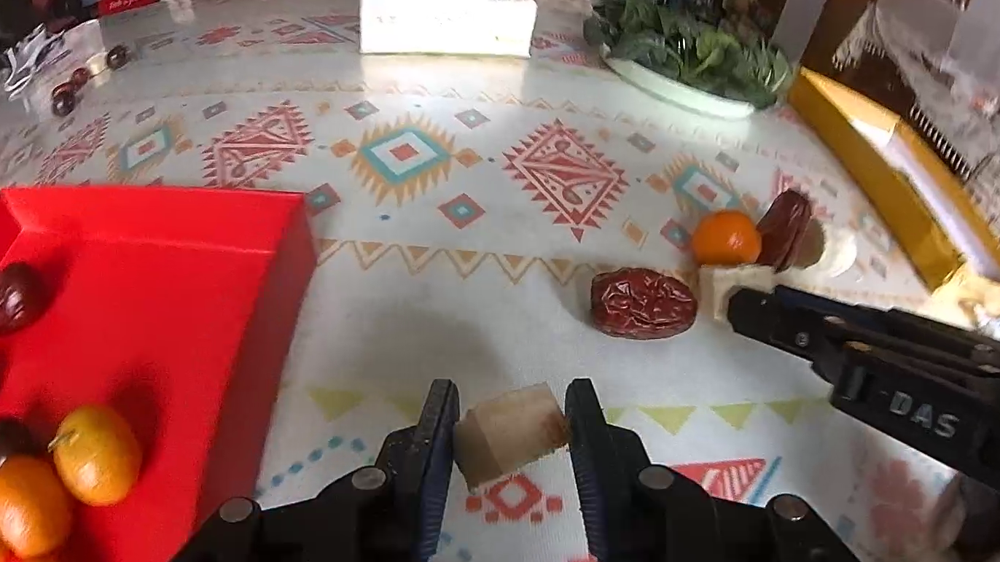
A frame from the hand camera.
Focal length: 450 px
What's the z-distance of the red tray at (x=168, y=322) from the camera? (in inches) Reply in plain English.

The distance between the lens and the red tray at (x=168, y=322) is 5.6 inches.

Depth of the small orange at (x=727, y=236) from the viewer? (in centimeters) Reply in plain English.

The z-distance from the camera to the small orange at (x=727, y=236) is 19.0 centimeters.

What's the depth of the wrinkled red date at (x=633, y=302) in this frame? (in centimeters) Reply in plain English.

Relative to the camera, the wrinkled red date at (x=633, y=302) sits at a depth of 16.3 centimeters.

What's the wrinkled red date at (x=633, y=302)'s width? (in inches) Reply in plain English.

The wrinkled red date at (x=633, y=302) has a width of 1.1 inches.

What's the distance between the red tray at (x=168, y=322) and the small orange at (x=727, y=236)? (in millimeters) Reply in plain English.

As the crow flies, the red tray at (x=168, y=322) to the small orange at (x=727, y=236) is 247 millimeters.

